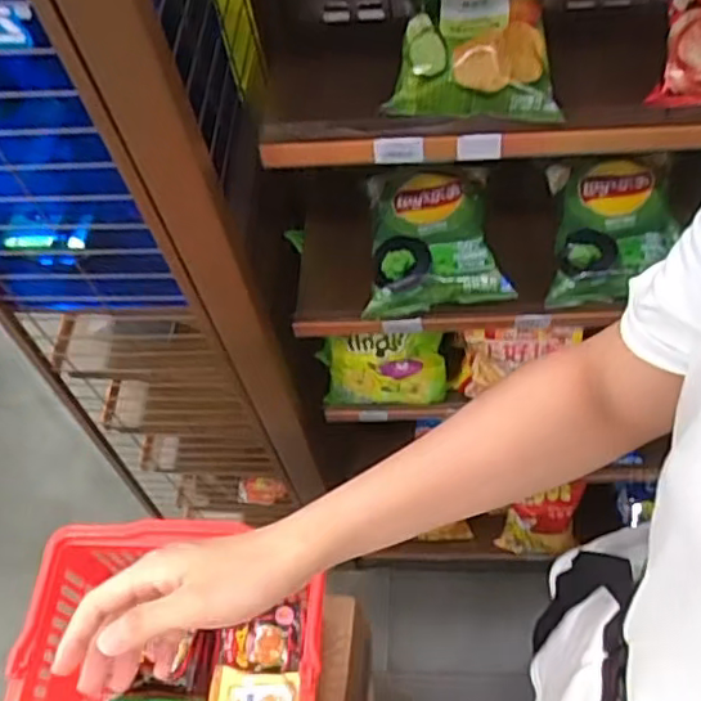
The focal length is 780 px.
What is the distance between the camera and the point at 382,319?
0.892m

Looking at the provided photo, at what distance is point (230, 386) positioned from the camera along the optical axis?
969 mm

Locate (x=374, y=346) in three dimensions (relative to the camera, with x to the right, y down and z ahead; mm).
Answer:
(33, -5, 1004)

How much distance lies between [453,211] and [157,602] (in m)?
0.587

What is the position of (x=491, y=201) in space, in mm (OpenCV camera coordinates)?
(183, -191, 993)

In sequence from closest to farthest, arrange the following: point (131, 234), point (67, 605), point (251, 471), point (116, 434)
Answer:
point (131, 234) < point (67, 605) < point (116, 434) < point (251, 471)

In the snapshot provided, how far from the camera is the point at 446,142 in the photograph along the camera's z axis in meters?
0.742

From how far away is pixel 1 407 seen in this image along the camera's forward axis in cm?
206.3

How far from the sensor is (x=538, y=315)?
35.13 inches

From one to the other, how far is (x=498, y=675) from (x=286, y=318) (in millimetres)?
949

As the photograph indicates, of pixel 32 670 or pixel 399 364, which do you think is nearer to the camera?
pixel 32 670

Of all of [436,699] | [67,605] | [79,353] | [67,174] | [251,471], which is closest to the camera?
[67,174]

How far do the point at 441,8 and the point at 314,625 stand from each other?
59.2 centimetres

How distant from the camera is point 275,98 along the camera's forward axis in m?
0.974

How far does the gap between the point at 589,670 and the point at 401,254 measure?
50.0 cm

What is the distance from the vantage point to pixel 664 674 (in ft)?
1.258

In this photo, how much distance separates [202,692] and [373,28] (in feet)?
2.571

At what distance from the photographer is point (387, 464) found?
0.496m

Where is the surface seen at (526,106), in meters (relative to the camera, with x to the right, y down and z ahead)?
(0.169, -0.234, 0.742)

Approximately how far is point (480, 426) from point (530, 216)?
1.761 feet

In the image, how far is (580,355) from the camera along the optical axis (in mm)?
492

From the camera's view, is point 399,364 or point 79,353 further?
point 399,364

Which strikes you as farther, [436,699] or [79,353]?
[436,699]
